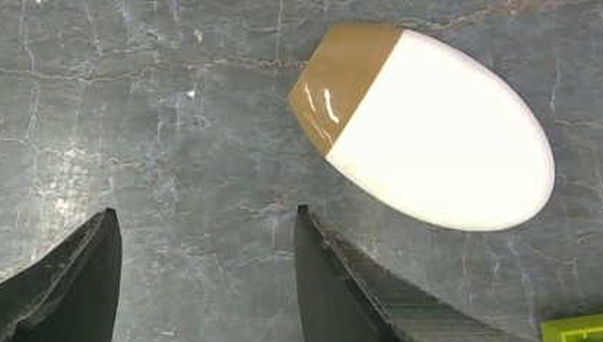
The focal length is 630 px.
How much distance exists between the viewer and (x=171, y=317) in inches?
9.91

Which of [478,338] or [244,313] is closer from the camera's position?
[478,338]

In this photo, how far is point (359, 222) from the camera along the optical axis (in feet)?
0.836

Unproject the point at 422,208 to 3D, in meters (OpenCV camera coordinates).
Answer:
(0.043, 0.013, 0.238)

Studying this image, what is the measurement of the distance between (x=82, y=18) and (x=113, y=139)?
0.054 meters

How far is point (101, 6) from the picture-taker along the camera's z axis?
0.257m

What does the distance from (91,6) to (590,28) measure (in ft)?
0.657

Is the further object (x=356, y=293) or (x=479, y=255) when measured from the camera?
(x=479, y=255)

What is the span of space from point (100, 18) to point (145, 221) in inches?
3.46

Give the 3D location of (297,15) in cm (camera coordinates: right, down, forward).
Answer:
(-0.2, -6.3, 25.8)

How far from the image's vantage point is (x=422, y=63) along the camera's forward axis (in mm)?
234

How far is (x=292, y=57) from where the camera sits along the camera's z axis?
257 millimetres

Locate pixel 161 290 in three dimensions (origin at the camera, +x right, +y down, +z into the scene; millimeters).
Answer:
(-57, 48, 252)

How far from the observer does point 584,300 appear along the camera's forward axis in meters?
0.255

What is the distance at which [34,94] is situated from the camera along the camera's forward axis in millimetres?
255

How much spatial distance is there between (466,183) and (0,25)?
0.657 ft

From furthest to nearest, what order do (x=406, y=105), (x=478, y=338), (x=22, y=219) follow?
1. (x=22, y=219)
2. (x=406, y=105)
3. (x=478, y=338)

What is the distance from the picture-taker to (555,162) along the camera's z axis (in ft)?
0.843

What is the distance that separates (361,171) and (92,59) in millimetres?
120

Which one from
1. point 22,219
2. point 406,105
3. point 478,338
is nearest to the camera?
point 478,338

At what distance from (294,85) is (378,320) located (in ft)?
0.530

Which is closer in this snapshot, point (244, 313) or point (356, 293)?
point (356, 293)

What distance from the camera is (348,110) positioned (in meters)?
0.233
